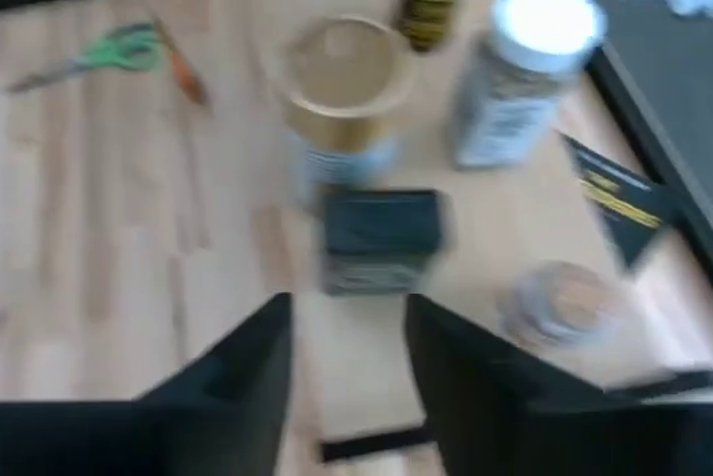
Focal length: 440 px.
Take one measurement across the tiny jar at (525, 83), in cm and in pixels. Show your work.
Actual span ≈ 5.2 cm
Endpoints: (471, 51), (558, 102)
Span in the image = √((558 − 471)² + (102 − 51)²) = 101 px
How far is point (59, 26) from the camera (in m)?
0.55
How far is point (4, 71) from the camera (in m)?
0.53
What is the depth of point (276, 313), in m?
0.09
